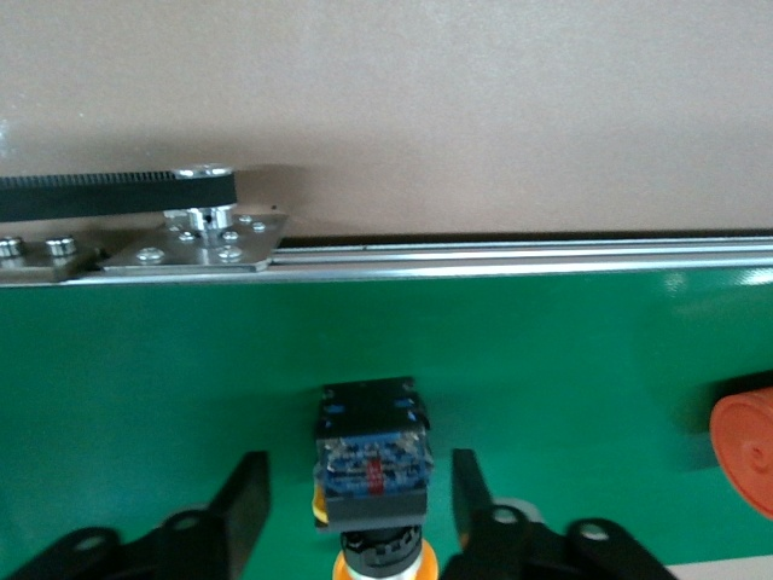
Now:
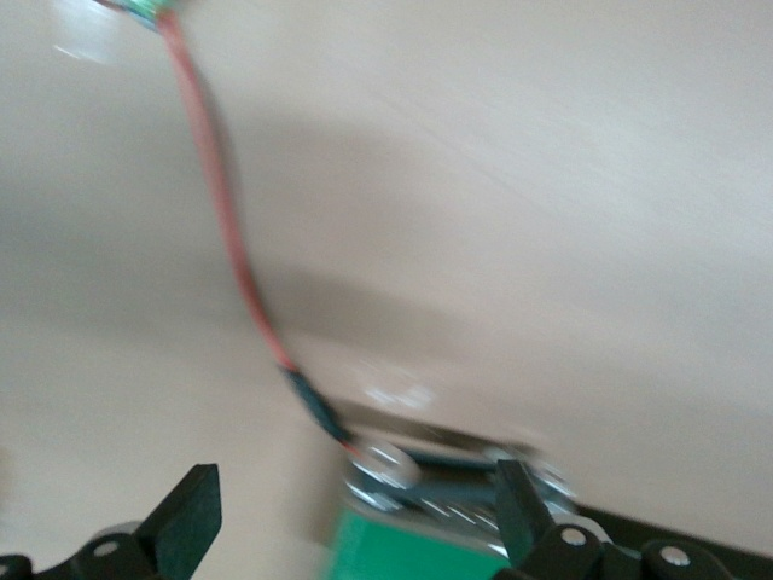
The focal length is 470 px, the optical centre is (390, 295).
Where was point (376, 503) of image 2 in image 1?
out of view
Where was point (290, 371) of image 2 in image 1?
out of view
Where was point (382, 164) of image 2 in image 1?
out of view
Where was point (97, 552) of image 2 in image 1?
on the gripper
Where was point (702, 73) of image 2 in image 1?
out of view
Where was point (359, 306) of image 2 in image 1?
out of view
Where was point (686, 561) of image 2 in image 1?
on the gripper
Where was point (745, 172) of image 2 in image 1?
out of view
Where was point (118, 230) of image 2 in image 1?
out of view
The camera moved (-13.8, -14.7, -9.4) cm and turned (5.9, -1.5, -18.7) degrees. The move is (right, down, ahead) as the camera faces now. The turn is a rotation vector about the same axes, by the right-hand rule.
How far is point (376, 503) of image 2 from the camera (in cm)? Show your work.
Match in image 1: out of view, so can't triangulate
Depth ≈ 23.1 cm
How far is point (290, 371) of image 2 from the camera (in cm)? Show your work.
Match in image 1: out of view, so can't triangulate
Depth ≈ 28.3 cm
